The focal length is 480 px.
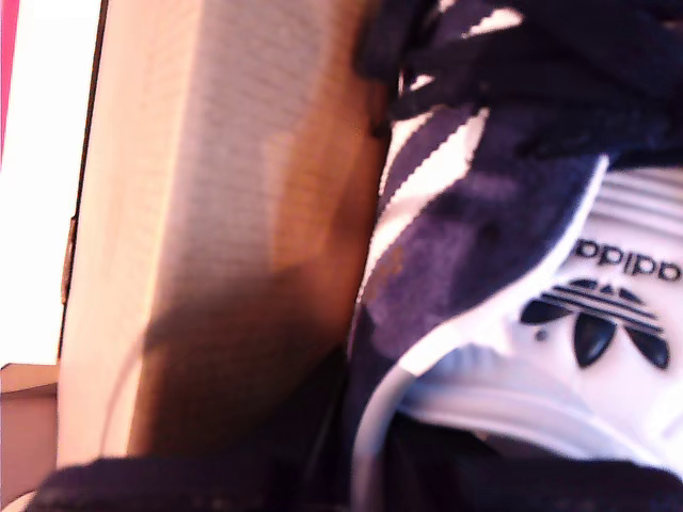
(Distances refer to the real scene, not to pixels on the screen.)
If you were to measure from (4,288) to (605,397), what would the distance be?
0.919ft

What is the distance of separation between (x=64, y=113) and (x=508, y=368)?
262 millimetres

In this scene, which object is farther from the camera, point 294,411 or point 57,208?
point 57,208

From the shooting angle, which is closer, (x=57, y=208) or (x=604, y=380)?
(x=604, y=380)

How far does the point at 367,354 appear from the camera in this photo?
0.090 meters

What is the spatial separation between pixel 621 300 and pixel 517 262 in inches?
0.76

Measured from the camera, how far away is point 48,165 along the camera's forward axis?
25.4cm

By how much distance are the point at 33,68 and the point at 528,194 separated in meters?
0.266

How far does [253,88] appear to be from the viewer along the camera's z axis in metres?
0.091

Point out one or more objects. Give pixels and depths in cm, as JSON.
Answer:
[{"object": "blue shoe", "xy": [470, 214], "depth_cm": 8.1}]

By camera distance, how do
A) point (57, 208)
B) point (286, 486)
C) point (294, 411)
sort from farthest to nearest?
1. point (57, 208)
2. point (294, 411)
3. point (286, 486)

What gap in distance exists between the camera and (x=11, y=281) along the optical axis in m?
0.253

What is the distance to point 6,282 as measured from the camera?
0.253 metres

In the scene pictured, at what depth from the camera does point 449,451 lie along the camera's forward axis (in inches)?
3.10

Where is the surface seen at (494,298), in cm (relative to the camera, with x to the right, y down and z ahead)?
(2.3, 0.7, 7.5)

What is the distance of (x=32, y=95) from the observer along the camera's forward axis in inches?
9.70

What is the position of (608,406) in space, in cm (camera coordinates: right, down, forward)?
(4.1, 2.4, 7.7)

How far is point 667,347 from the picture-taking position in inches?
3.03
